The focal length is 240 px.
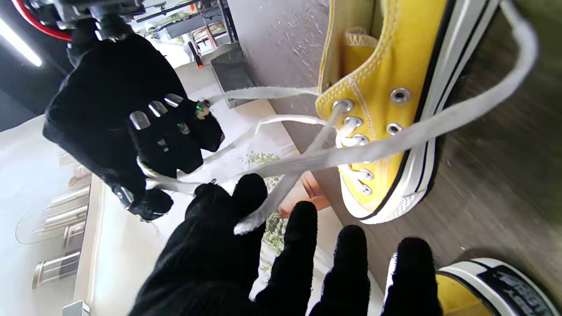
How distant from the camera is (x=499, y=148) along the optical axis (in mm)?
120

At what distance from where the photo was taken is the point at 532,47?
0.09 m

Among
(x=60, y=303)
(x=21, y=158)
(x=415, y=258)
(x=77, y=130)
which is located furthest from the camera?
(x=21, y=158)

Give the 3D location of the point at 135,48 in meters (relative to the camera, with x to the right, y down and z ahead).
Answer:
(-0.100, -0.088, 0.173)

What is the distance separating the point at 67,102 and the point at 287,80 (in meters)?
0.36

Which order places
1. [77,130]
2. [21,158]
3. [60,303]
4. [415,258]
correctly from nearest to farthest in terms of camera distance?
[415,258] < [77,130] < [60,303] < [21,158]

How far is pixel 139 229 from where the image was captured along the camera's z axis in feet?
1.78

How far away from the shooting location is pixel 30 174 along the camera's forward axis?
0.68 meters

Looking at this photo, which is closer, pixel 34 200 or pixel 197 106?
pixel 197 106

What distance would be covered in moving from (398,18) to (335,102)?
0.04 meters

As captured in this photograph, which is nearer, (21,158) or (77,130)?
(77,130)

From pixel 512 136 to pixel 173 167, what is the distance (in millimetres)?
195

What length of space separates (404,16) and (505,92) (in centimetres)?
6.0

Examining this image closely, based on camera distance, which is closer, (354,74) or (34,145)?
(354,74)

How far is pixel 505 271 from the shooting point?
0.14 meters

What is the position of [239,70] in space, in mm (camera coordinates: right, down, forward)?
(-101, -309, 739)

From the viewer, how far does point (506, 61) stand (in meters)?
0.10

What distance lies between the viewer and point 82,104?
150 mm

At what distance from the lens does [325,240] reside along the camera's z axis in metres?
0.46

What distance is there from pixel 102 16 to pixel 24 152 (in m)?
0.87

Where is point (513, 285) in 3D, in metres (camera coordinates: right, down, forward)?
(0.134, 0.063, 0.129)

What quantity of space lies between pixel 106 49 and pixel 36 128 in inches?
36.02

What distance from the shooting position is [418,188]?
0.17 metres
